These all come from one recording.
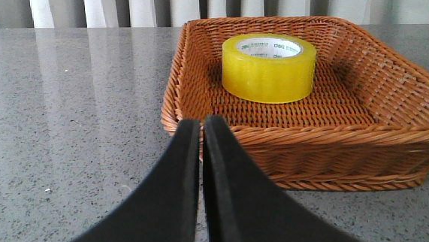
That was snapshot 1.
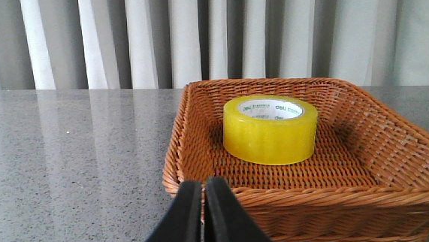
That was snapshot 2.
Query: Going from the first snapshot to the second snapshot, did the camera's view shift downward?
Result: no
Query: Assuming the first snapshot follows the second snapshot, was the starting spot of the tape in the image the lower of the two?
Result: yes
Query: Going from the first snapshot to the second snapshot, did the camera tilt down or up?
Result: up
